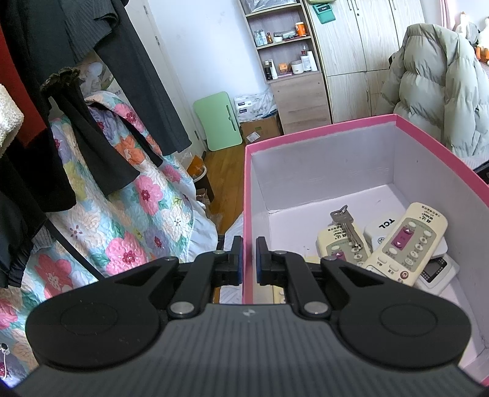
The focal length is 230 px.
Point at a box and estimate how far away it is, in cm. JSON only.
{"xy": [260, 130], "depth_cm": 212.7}
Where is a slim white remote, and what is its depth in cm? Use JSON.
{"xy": [403, 255], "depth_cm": 16.4}
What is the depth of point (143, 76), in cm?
67.8
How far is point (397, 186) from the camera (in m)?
0.278
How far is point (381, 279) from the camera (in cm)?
6.6
